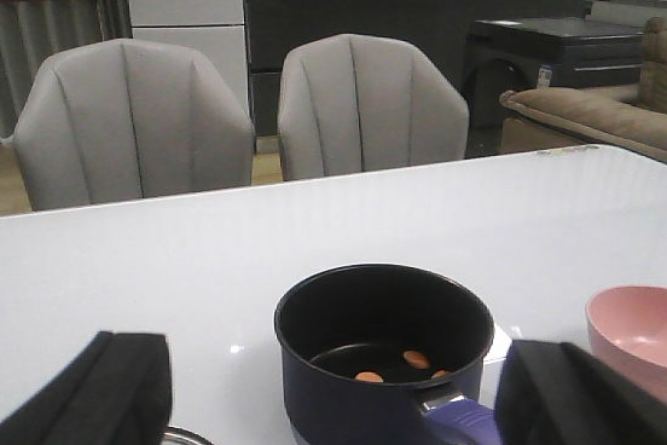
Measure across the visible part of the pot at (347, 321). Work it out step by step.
True size ≈ 14.8 cm
Edges: (284, 396), (481, 372)
Size in pixels = √((481 - 284)² + (396 - 372)²) = 198 px
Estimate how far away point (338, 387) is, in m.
0.393
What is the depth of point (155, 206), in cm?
88.7
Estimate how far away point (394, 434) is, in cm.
40.5
